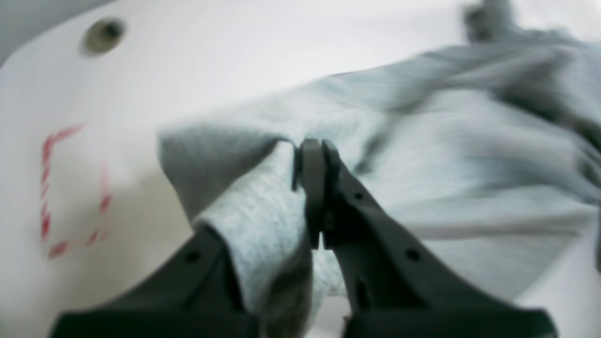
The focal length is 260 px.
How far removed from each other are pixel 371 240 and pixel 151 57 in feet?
1.495

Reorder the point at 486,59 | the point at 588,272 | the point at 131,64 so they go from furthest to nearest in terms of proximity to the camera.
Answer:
the point at 131,64, the point at 486,59, the point at 588,272

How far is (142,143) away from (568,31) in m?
0.551

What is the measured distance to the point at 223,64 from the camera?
1.201 ft

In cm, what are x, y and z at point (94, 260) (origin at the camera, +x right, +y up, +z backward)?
(-23.3, -9.8, -27.8)

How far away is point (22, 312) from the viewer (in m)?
0.262

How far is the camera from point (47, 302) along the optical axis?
264 mm

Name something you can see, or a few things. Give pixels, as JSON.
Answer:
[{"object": "T-shirt", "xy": [446, 155]}]

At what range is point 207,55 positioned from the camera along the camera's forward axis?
376 mm

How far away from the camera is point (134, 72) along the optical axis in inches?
15.18

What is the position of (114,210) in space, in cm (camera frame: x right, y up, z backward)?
(-22.6, -4.6, -29.9)

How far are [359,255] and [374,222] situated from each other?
0.044 ft

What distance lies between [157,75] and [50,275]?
0.924 feet

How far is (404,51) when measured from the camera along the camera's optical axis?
327mm

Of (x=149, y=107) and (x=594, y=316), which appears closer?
(x=594, y=316)

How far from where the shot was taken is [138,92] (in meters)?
0.368

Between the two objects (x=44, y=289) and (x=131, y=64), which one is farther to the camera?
(x=131, y=64)

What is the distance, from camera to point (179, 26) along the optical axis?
40.8 centimetres
